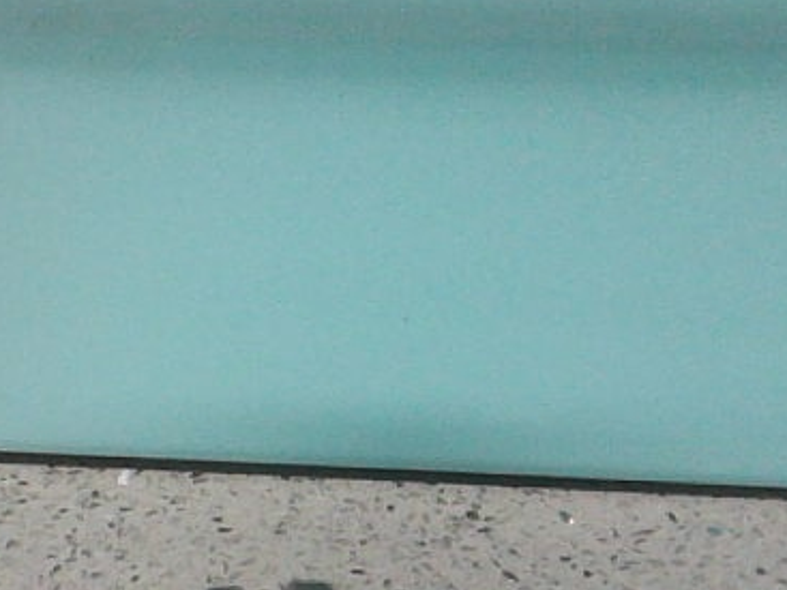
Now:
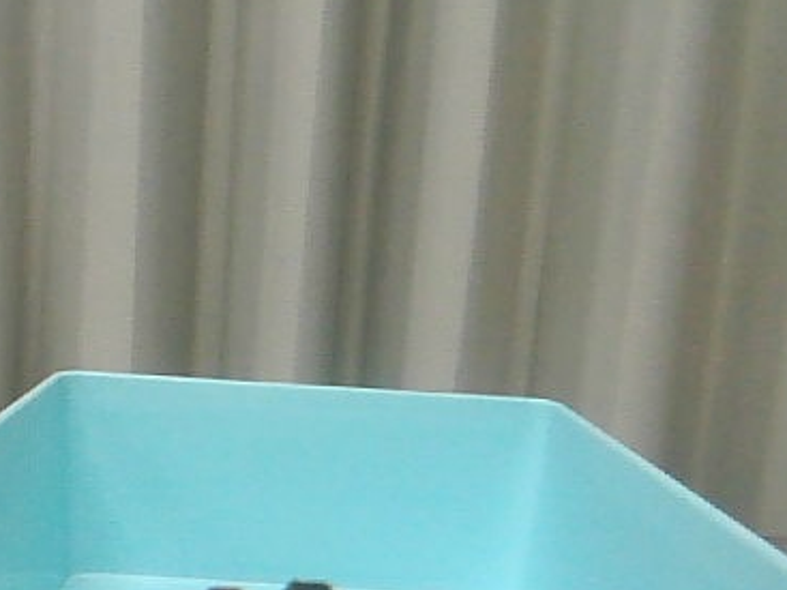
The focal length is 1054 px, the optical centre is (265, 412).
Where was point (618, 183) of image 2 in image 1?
out of view
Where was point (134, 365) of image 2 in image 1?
out of view
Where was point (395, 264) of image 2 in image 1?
out of view
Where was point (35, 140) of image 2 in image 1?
out of view
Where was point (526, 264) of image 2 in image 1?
out of view
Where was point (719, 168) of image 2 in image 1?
out of view
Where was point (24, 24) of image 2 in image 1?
out of view
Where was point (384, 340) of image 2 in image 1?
out of view
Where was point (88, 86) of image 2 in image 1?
out of view
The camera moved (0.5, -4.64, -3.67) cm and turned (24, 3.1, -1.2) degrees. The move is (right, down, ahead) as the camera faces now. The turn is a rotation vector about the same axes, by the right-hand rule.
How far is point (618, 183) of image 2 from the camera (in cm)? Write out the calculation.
Match in image 1: out of view, so can't triangulate
Estimated depth ≈ 67.8 cm
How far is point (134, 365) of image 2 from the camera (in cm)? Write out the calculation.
Match in image 1: out of view, so can't triangulate
Estimated depth ≈ 67.5 cm
